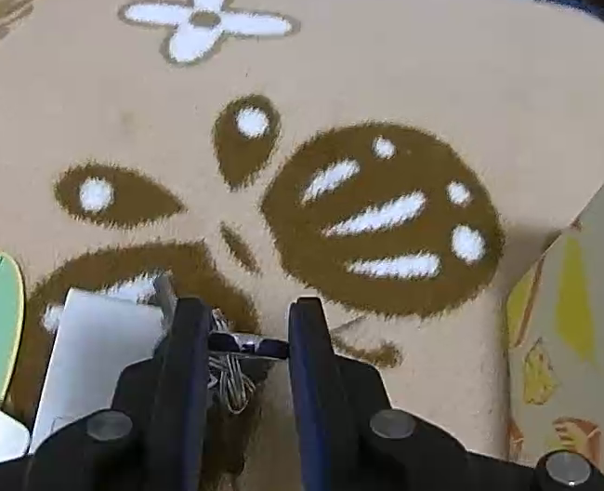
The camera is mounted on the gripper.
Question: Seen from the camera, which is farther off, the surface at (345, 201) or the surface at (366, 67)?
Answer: surface at (366, 67)

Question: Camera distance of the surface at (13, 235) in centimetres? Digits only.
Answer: 24.8

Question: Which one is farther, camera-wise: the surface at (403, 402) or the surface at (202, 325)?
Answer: surface at (403, 402)

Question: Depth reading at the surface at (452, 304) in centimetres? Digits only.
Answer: 26.1

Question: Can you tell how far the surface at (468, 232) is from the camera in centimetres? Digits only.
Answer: 28.3

